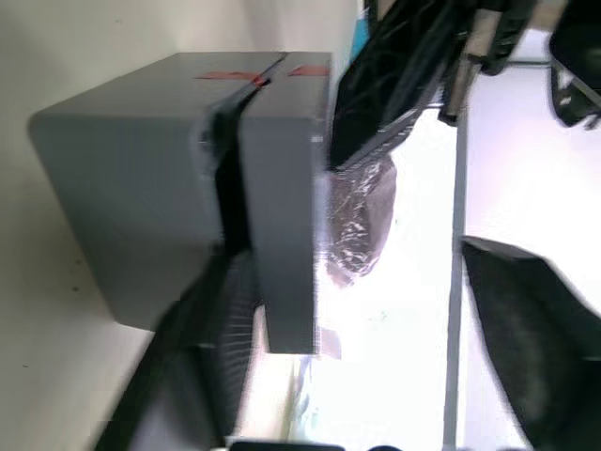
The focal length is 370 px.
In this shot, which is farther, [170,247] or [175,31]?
[175,31]

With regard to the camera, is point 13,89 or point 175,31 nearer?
point 13,89

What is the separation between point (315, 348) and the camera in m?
0.110

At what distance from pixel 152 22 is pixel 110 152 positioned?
0.196 ft

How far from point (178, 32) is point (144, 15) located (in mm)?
21

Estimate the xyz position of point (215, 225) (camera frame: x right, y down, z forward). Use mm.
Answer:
(-19, 1, 83)

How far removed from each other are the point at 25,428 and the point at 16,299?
39mm

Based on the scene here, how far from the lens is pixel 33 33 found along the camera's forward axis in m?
0.076

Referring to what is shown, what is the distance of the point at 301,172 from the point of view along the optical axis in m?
0.078

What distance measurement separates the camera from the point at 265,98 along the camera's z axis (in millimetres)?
85

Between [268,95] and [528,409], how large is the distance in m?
0.087

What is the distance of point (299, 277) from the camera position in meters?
0.093

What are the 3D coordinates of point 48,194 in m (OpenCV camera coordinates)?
(-0.057, -0.006, 0.082)

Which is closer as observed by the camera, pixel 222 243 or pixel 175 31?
pixel 222 243

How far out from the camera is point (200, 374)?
0.208 feet

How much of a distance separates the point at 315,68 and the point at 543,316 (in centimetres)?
8.2

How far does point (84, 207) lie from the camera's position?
0.085 m

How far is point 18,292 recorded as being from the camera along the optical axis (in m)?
0.080

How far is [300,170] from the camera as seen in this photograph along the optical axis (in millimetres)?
78

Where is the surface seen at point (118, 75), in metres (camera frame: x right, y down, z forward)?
(-0.050, -0.041, 0.101)

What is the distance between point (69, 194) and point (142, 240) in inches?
0.75
